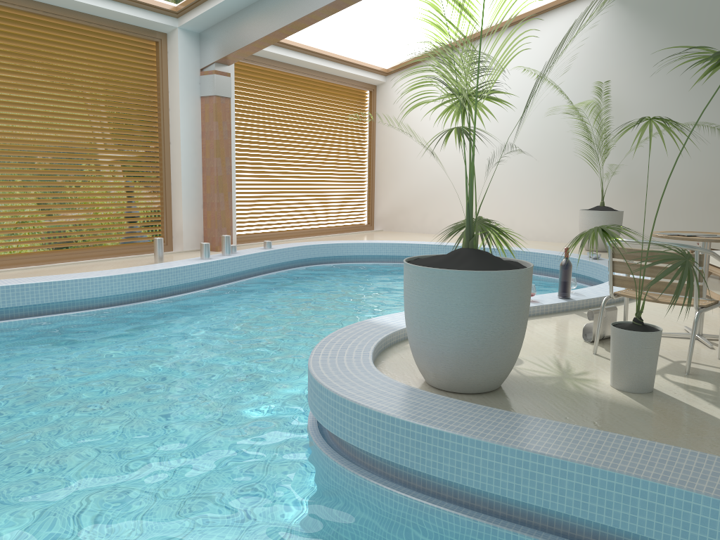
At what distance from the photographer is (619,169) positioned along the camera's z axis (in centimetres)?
1050

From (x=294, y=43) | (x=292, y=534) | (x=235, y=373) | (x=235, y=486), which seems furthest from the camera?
(x=294, y=43)

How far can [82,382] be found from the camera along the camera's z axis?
3993 mm

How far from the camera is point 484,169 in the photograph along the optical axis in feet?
38.8

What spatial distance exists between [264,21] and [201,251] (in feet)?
10.2

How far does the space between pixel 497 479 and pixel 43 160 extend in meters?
7.10

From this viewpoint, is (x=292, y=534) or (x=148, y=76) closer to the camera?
(x=292, y=534)

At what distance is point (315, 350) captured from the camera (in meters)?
3.59

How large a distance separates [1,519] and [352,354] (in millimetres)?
1806

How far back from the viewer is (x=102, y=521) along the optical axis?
7.85ft

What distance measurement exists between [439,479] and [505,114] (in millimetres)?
9896

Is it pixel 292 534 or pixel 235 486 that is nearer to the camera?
pixel 292 534

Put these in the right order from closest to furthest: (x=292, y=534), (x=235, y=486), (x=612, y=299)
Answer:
1. (x=292, y=534)
2. (x=235, y=486)
3. (x=612, y=299)

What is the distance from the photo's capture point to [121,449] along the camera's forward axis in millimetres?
3026

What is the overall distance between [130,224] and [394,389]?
672 centimetres

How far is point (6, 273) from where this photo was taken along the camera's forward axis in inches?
264

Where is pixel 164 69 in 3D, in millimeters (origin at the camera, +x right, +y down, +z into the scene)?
(-2691, -2748, 8567)

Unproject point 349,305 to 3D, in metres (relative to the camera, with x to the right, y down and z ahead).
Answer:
(-0.11, 0.38, 6.59)

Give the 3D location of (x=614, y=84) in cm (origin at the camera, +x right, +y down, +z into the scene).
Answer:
(425, -309, 1039)

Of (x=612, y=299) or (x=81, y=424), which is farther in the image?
(x=612, y=299)

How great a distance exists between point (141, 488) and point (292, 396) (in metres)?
1.28

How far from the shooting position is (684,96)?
32.3ft

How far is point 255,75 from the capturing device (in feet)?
34.2
